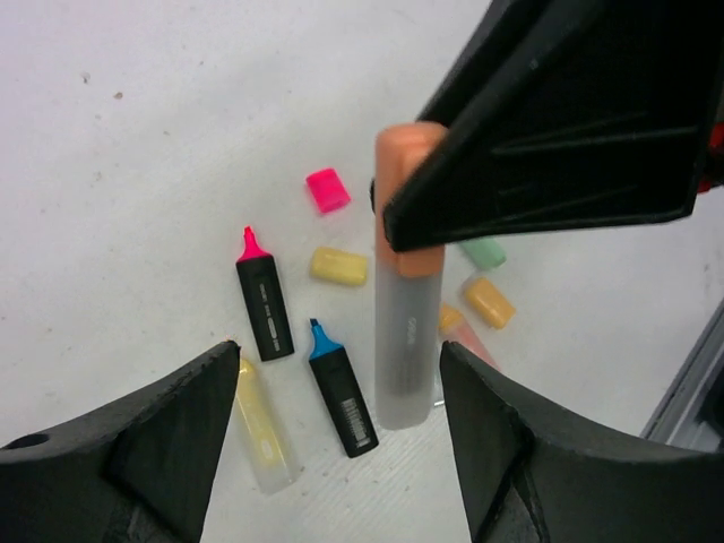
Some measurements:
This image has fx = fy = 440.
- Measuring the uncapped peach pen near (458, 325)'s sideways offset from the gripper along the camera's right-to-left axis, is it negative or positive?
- negative
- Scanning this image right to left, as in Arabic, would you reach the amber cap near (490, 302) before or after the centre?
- before
